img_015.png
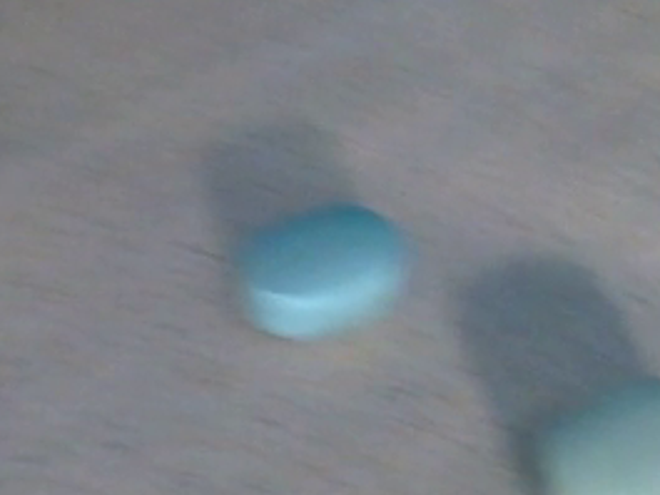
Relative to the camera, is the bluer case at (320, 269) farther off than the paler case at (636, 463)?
yep
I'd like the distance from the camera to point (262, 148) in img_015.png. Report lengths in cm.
about 42.2 cm
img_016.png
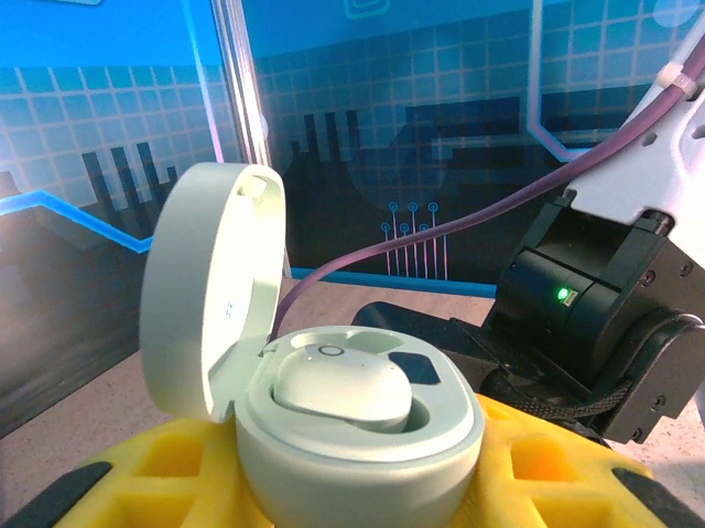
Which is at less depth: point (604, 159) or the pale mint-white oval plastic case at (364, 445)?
the pale mint-white oval plastic case at (364, 445)
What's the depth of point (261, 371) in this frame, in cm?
about 7.4 cm
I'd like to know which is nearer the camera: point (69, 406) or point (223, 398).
point (223, 398)
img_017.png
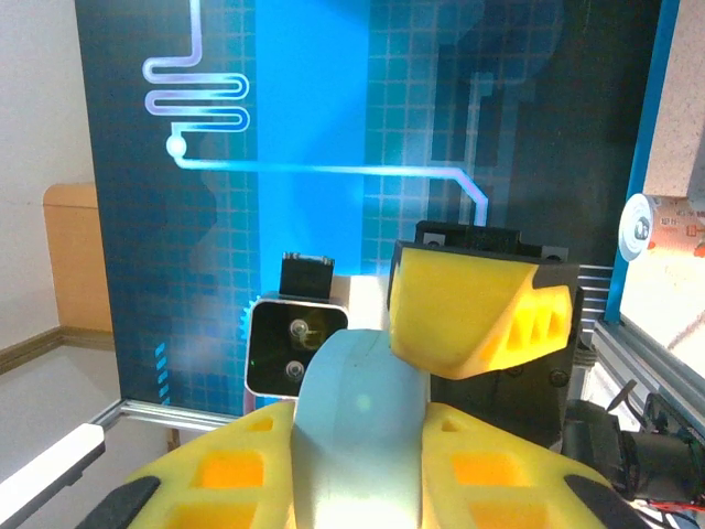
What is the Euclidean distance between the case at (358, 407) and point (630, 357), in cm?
about 63.6 cm
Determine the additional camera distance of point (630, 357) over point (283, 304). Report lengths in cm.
about 40.7 cm
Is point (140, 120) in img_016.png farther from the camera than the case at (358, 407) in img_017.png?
yep
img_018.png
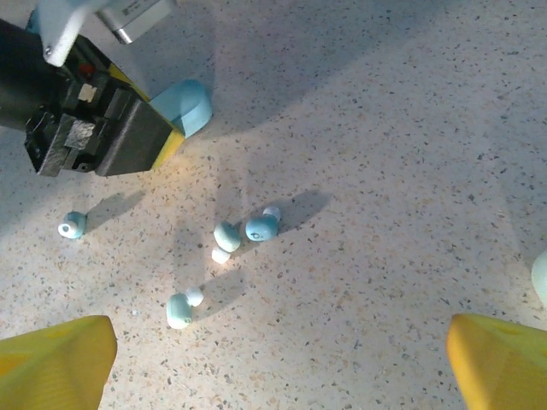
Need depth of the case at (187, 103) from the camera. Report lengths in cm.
about 26.4 cm
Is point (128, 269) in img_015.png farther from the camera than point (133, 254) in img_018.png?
yep
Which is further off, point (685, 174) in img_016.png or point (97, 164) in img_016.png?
point (97, 164) in img_016.png
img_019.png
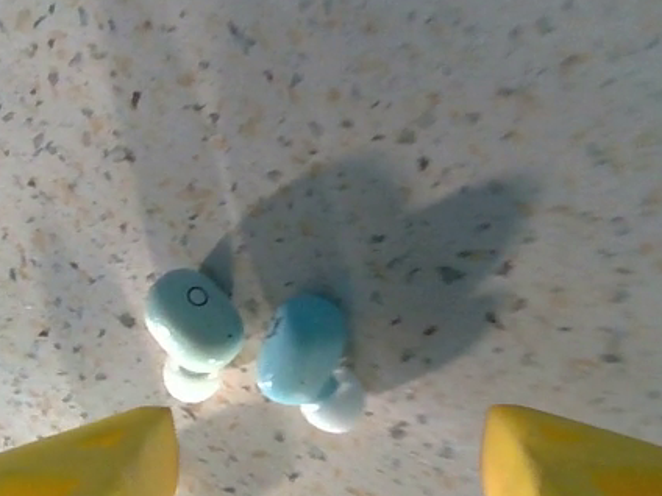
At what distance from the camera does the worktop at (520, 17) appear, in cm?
about 10.1 cm
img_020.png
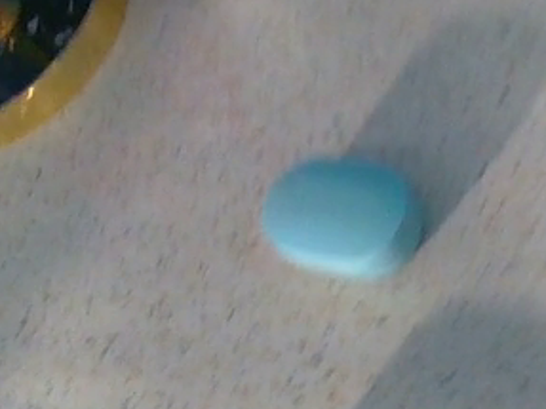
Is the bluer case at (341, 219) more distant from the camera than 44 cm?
nope
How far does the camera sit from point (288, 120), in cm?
about 33.3 cm
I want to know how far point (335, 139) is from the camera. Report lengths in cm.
about 31.5 cm
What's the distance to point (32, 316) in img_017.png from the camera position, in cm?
about 191.5 cm
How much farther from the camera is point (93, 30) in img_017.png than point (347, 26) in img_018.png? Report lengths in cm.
46.1 cm
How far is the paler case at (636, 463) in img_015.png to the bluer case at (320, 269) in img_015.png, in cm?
about 11.4 cm
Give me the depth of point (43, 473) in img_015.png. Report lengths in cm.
about 28.8 cm
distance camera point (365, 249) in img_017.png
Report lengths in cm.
about 76.2 cm
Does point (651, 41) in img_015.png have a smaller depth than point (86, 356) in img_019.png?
nope
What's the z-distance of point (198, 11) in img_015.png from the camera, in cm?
about 51.5 cm
